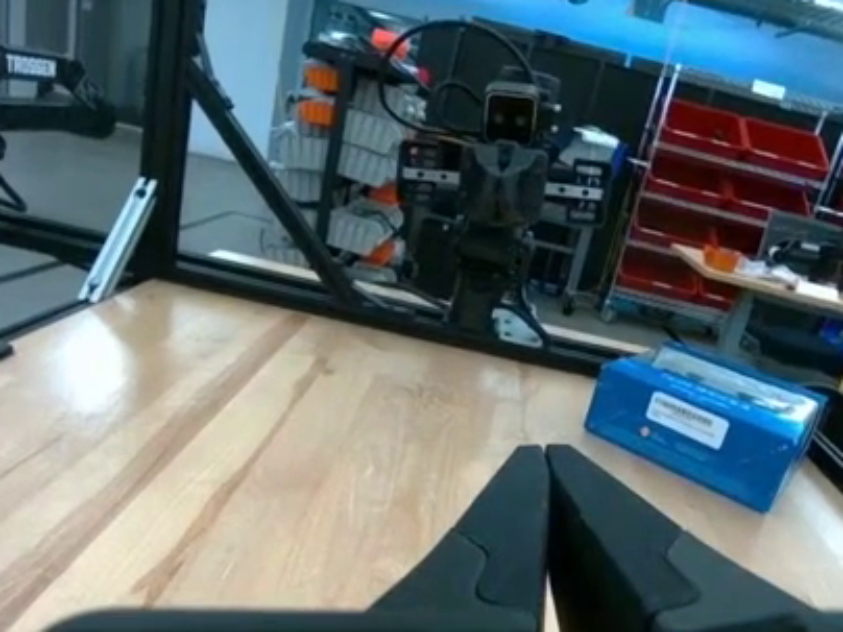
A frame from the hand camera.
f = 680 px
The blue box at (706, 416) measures 16.8 cm across.
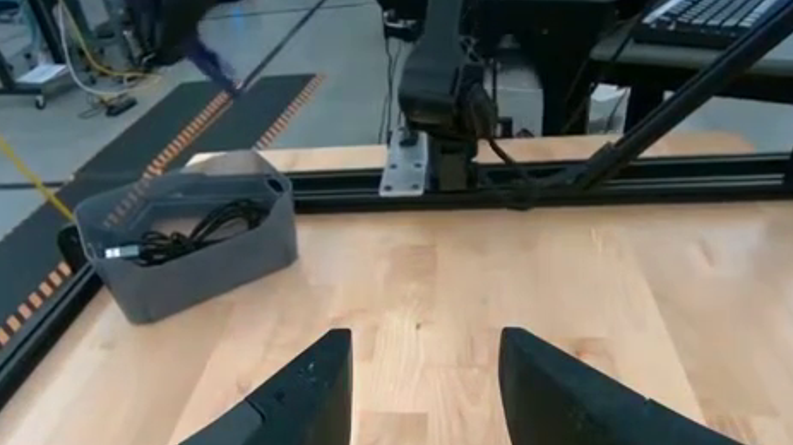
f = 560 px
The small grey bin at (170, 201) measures 18.3 cm across.
